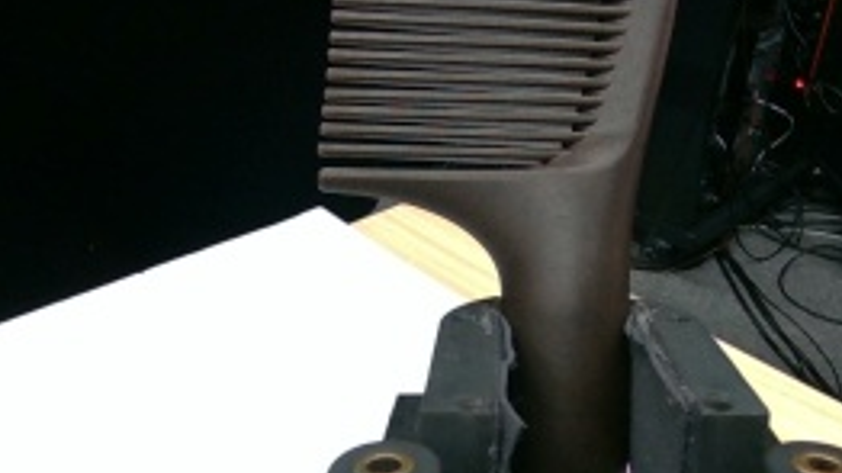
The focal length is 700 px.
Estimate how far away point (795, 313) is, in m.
1.510
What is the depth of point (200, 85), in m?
0.580
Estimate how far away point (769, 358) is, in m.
1.395
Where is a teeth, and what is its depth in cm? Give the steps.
Location: (477, 17)
Endpoints: (329, 49), (615, 49)
Apparent span = 615 - 329 = 286 px
Real span ~ 3.8 cm
Depth = focal length * real span / apparent span = 700 * 3.8 / 286 = 9.3 cm
